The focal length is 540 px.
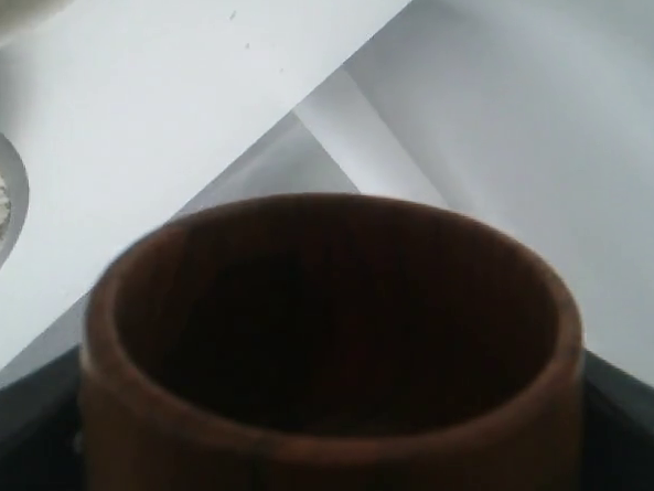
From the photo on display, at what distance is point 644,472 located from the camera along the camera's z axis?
0.244ft

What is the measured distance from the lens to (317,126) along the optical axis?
1.903 ft

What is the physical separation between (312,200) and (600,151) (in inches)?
20.63

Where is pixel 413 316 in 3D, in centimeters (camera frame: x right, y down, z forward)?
(1.9, 1.5, 11.9)

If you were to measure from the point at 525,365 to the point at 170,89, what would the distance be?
0.886ft

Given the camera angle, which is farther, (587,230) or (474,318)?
(587,230)

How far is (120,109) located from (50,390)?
239 mm

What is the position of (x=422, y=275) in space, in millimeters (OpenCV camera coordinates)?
(20, 6, 116)

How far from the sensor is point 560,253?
0.552 metres

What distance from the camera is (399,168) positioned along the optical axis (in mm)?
565

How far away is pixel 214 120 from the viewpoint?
1.290 feet

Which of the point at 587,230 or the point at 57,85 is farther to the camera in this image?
the point at 587,230

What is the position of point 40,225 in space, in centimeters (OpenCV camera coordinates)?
(-17.3, -1.2, 32.8)

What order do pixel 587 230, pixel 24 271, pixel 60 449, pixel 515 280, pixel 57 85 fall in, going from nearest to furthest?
pixel 60 449 < pixel 515 280 < pixel 57 85 < pixel 24 271 < pixel 587 230

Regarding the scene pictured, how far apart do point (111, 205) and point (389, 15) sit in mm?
298

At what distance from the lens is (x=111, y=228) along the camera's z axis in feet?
1.375

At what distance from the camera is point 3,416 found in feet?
0.241

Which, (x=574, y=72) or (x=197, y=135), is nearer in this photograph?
(x=197, y=135)

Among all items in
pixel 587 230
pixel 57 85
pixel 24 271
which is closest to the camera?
pixel 57 85

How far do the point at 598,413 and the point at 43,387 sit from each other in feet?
0.263

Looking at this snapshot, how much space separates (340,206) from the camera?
11.5 centimetres

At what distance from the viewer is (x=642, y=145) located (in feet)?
1.783

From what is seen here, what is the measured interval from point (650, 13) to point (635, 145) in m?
0.134
